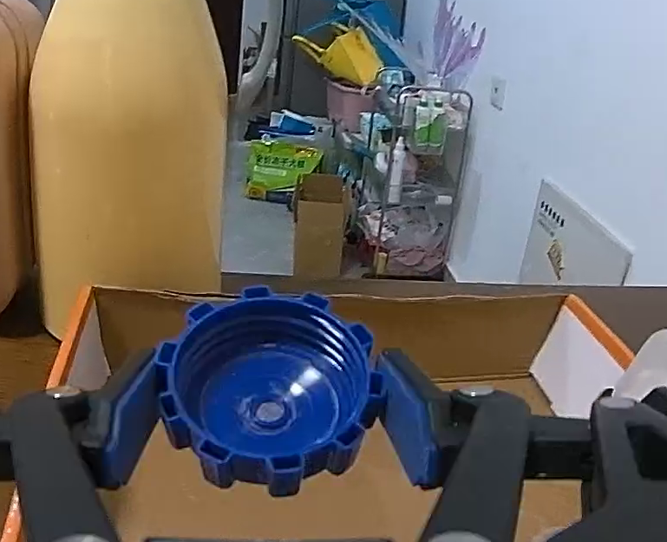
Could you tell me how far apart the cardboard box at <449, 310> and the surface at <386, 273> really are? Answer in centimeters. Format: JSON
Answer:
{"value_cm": 180}
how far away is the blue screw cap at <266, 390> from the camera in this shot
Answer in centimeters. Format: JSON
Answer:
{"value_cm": 15}
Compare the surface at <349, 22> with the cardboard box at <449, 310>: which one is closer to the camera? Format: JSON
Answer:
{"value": "cardboard box at <449, 310>"}
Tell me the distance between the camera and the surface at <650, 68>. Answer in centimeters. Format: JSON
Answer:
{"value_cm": 110}
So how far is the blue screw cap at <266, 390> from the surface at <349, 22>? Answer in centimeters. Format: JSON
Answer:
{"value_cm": 266}
